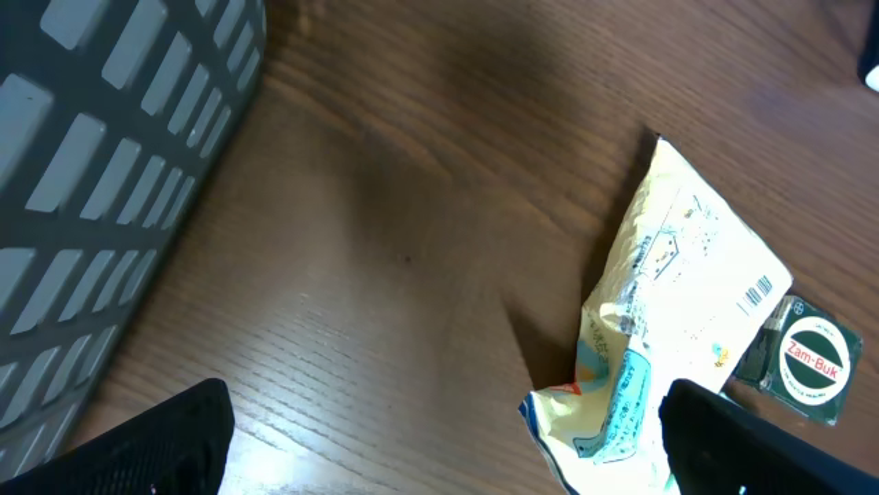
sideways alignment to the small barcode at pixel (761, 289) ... Right 191 mm
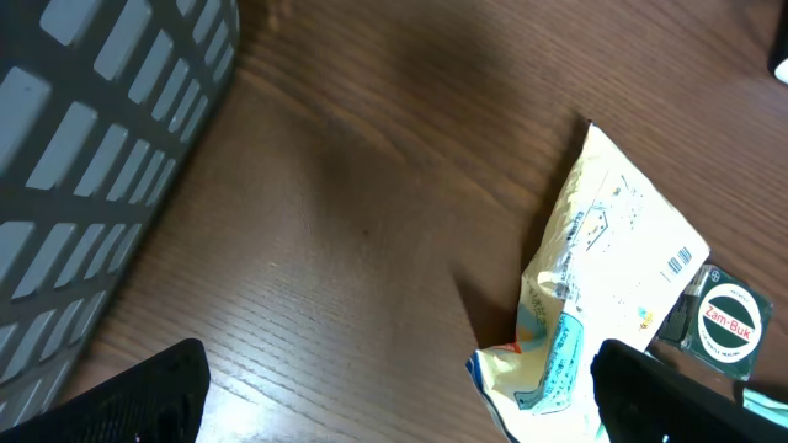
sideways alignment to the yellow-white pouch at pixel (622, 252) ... Right 142 mm
